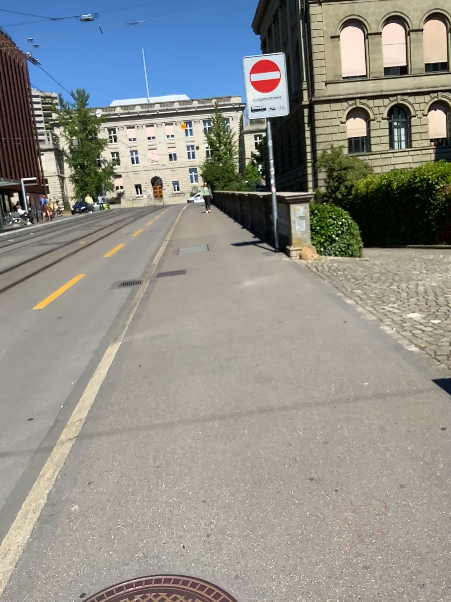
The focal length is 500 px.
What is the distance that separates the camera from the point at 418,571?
1.75 metres

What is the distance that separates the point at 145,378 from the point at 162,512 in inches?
64.9

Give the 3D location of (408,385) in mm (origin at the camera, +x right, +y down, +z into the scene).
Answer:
(1171, 555, 3234)

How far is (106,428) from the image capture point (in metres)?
3.08

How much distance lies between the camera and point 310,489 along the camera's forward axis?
7.40 ft

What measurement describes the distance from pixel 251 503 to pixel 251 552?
0.97 feet

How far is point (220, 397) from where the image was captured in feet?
10.9

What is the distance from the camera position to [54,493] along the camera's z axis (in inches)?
97.9

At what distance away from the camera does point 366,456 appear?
246 centimetres

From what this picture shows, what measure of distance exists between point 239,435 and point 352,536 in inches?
38.4

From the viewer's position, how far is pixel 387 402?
3.04 m

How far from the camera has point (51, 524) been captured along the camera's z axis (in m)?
2.25

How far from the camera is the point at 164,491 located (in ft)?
7.79

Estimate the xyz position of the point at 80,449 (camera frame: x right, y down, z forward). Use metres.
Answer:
(-0.83, 0.85, 2.87)

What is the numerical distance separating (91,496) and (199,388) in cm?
125

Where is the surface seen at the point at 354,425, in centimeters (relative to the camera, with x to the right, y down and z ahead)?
(71, 70, 277)
